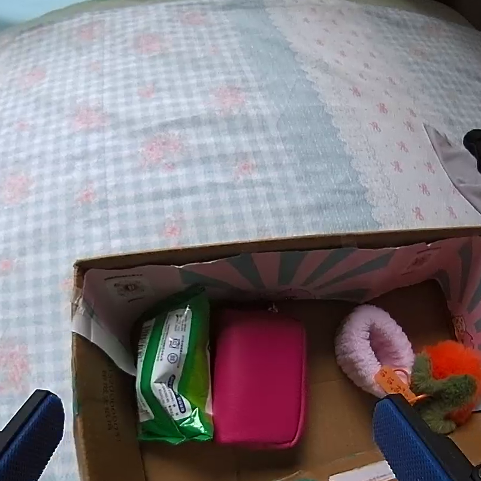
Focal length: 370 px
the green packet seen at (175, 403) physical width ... 0.050 m
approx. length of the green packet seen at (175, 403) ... 0.105 m
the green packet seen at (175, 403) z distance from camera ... 0.229 m
